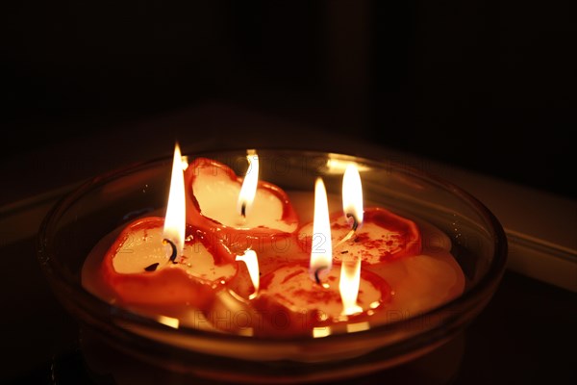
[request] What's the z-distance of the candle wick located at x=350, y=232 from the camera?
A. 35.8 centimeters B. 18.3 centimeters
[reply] A
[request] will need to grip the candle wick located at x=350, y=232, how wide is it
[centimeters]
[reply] 0.2 centimeters
